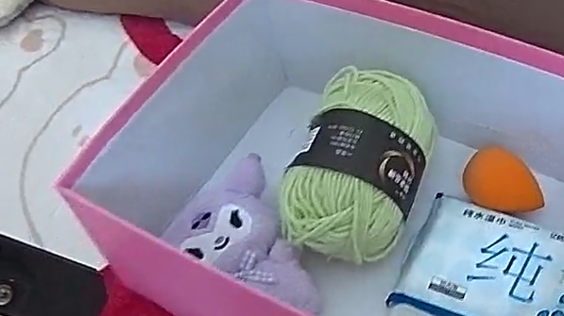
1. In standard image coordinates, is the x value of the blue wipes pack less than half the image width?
No.
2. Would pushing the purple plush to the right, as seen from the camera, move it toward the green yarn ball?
Yes.
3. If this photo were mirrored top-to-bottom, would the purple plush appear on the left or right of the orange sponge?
Left.
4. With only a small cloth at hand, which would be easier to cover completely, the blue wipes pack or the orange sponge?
The orange sponge.
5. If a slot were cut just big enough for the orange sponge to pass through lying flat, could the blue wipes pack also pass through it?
No.
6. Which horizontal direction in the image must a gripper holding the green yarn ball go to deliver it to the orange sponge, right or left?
Right.
